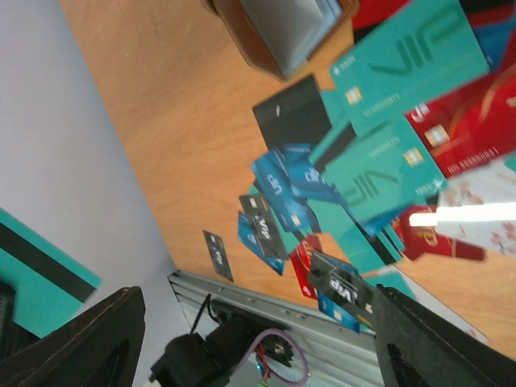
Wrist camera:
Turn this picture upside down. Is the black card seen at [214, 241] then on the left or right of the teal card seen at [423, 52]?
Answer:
right
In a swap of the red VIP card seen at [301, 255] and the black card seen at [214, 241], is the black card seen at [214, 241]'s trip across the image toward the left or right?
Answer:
right
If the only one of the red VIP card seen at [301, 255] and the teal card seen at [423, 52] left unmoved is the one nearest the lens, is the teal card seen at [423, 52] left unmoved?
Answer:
yes
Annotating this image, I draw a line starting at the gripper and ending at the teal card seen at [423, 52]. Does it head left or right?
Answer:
right
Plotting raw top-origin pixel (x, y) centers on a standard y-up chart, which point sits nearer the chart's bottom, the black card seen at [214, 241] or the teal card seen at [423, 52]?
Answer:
the teal card
